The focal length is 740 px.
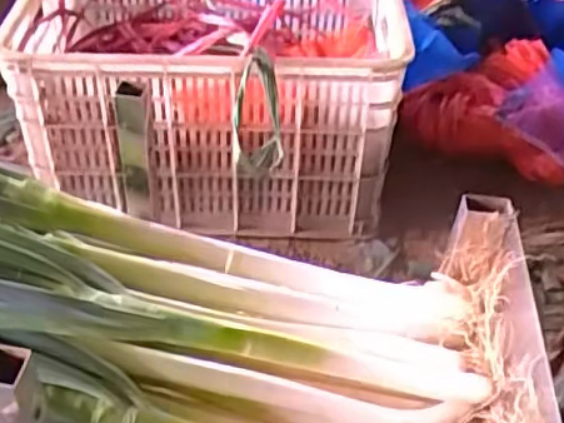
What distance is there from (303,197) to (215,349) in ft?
1.54

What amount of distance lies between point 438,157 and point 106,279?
28.67 inches

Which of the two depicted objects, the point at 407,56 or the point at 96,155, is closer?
the point at 407,56

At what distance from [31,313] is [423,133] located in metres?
0.80

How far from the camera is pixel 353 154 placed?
96.1cm

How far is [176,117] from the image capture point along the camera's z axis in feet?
3.04

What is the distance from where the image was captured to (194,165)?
98.3 cm

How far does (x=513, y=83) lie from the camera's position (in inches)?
49.82

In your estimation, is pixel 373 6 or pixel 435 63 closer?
pixel 373 6

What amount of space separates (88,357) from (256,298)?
0.15m

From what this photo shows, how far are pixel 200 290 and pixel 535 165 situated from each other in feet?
2.35

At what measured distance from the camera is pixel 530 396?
536 mm

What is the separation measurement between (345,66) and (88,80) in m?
0.31

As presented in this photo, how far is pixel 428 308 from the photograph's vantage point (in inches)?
26.00

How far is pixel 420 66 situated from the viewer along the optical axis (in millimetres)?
1142

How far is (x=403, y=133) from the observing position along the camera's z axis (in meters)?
1.16

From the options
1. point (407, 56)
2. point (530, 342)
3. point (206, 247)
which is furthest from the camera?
point (407, 56)

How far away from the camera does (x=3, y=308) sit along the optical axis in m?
0.48

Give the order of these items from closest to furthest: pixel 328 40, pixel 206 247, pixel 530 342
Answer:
pixel 530 342 < pixel 206 247 < pixel 328 40

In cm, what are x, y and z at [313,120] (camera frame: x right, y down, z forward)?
(3.8, -11.2, 91.3)

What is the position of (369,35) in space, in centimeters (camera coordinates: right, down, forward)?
(12.4, -24.8, 104.9)

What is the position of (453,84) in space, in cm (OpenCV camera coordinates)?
(26.7, -19.8, 116.9)

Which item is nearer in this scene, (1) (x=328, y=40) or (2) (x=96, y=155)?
(2) (x=96, y=155)
